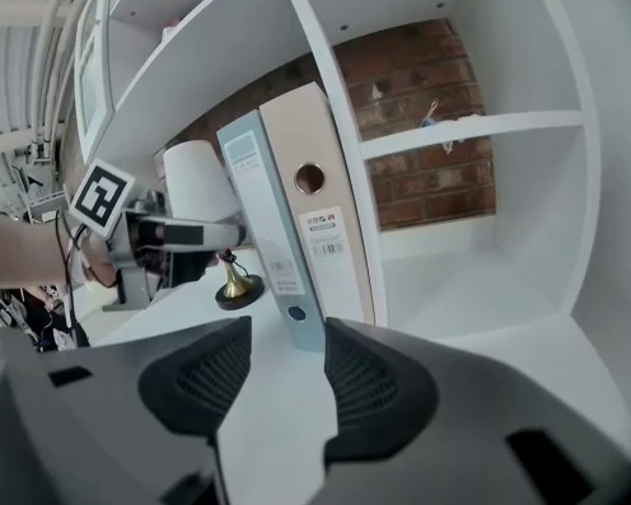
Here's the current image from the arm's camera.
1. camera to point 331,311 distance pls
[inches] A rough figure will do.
9 in.
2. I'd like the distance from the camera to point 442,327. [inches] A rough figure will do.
Close to 10 in.
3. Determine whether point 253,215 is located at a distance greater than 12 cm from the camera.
Yes.
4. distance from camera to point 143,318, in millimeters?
The depth is 457 mm.
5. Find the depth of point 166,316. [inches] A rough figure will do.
It's about 18 in away.
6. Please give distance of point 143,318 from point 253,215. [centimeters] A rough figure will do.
That's roughly 59 cm.
